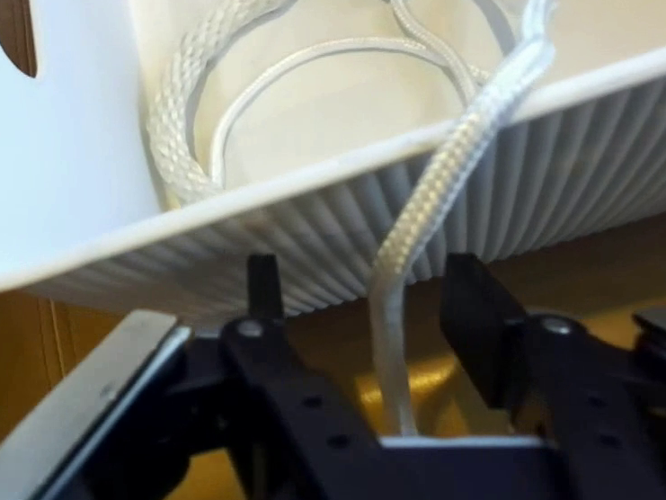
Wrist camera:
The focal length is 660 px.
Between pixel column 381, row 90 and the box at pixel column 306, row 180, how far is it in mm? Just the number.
188
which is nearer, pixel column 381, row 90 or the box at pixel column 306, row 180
box at pixel column 306, row 180
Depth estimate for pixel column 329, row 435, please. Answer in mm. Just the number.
90
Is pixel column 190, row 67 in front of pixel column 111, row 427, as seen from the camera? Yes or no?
no
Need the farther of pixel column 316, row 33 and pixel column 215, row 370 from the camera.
pixel column 316, row 33
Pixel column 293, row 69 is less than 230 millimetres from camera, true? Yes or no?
no
